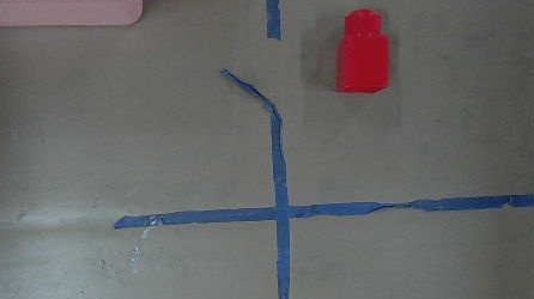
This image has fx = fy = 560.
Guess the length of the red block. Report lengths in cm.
about 5.9 cm
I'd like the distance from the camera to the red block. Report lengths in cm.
about 39.7 cm
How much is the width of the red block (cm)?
about 3.5 cm
